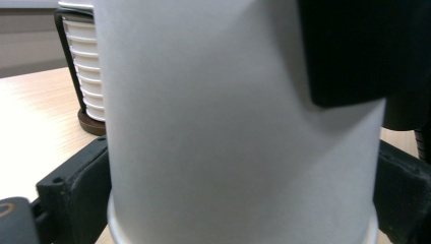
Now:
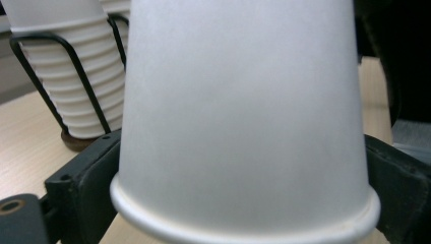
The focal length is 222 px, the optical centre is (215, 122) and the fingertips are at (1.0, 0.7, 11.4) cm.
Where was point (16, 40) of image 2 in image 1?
[60, 13]
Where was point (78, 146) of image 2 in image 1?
[91, 127]
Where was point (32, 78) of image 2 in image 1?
[65, 52]
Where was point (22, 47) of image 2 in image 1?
[64, 20]
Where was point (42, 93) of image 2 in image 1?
[71, 68]
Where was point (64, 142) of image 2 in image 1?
[79, 120]
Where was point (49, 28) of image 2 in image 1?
[90, 7]
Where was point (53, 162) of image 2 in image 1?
[64, 137]
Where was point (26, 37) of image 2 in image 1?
[70, 11]
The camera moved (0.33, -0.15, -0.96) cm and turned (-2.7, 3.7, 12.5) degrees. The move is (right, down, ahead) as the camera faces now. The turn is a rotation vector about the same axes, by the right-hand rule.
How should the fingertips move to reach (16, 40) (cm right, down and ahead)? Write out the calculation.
In image 1: (60, 13)
Lens distortion: small
Without the rotation = (60, 13) rotated by (2.7, -3.7, -12.5) degrees = (11, 34)
Shift in y = 34 − 40 = -6 px, too small to triangulate
Depth ≈ 20.2 cm
Right of the camera ≈ -18.3 cm
Down from the camera ≈ -7.6 cm
From the fingertips = (right, down, depth) − fingertips = (-18.3, -7.6, 20.2) − (1.0, 0.7, 11.4) = (-19.3, -8.3, 8.8) cm
Between the fingers? no
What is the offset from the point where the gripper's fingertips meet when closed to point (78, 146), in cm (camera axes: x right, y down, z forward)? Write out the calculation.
In image 1: (91, 127)
Lens distortion: small
Without the rotation = (91, 127) rotated by (2.7, -3.7, -12.5) degrees = (75, 146)
Shift in x = 75 − 78 = -3 px, too small to triangulate
Depth ≈ 25.0 cm
Right of the camera ≈ -15.6 cm
Down from the camera ≈ 2.8 cm
From the fingertips = (right, down, depth) − fingertips = (-15.6, 2.8, 25.0) − (1.0, 0.7, 11.4) = (-16.6, 2.1, 13.6) cm
Between the fingers? no
